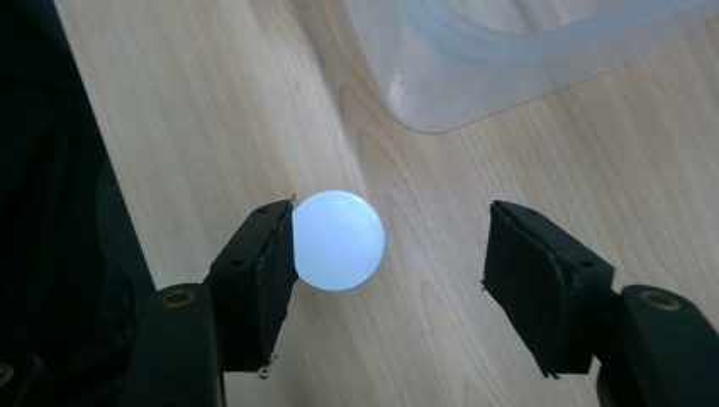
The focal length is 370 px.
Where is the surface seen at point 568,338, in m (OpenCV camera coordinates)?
(0.040, 0.026, 0.069)

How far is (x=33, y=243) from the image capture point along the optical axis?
24.2cm

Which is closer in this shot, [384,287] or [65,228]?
[384,287]

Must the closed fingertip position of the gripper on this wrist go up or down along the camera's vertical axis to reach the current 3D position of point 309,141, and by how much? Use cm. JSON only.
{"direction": "up", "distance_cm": 4.0}

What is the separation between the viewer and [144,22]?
0.207 meters

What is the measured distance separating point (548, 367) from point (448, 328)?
12.9 centimetres

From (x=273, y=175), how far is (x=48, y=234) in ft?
0.568

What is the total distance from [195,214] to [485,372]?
0.577 ft

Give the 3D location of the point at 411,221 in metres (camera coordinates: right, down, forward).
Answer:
(0.029, 0.010, 0.201)

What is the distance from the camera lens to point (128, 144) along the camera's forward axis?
7.88 inches

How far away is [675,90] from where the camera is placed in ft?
0.711

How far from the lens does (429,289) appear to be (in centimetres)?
19.8

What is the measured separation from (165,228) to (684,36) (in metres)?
0.321

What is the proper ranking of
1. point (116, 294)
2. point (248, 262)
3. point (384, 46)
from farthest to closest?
point (116, 294)
point (384, 46)
point (248, 262)

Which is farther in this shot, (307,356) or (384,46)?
(384,46)

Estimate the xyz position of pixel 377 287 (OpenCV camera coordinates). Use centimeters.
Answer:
(1.0, 4.5, 19.7)

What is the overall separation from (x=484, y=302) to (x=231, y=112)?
0.173 metres

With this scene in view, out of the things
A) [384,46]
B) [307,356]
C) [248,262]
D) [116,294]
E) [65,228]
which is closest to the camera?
[248,262]

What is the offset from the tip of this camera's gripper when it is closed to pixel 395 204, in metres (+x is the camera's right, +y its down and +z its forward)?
(0.011, -0.006, 0.090)

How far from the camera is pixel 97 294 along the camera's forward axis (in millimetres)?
272

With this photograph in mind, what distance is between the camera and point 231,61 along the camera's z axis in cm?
20.7

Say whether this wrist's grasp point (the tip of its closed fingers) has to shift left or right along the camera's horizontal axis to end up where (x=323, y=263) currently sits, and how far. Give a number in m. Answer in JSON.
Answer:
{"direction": "left", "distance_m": 0.023}

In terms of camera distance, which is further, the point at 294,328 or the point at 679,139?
the point at 679,139

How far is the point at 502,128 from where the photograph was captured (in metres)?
0.209

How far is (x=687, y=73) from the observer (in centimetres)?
21.8

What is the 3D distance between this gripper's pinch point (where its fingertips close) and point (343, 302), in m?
0.096

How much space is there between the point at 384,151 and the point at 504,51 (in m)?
0.100
